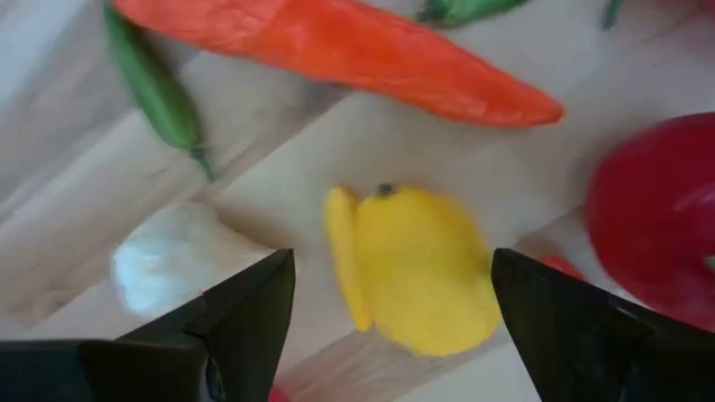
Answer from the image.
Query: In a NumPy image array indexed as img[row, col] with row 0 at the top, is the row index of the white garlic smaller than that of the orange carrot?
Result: No
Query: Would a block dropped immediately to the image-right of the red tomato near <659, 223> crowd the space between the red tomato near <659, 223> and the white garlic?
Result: No
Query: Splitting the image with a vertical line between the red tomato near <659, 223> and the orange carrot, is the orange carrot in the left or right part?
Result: Left
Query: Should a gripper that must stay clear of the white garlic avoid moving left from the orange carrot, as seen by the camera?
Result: Yes
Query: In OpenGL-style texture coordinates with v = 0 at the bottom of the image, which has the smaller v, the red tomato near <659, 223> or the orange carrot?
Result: The red tomato
